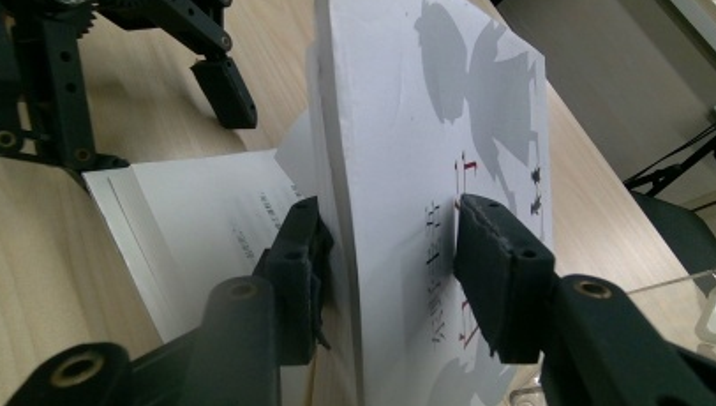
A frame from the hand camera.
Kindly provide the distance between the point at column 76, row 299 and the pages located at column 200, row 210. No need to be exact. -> ~63 mm
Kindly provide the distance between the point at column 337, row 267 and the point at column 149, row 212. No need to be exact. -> ~136 mm
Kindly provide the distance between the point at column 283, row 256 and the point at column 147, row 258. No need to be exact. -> ~131 mm
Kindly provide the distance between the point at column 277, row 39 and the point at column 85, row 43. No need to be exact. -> ~121 mm
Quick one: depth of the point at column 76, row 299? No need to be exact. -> ~157 mm
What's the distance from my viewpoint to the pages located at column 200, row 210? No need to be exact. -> ~195 mm
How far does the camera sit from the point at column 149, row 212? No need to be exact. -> ~182 mm
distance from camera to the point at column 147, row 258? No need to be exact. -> ~174 mm
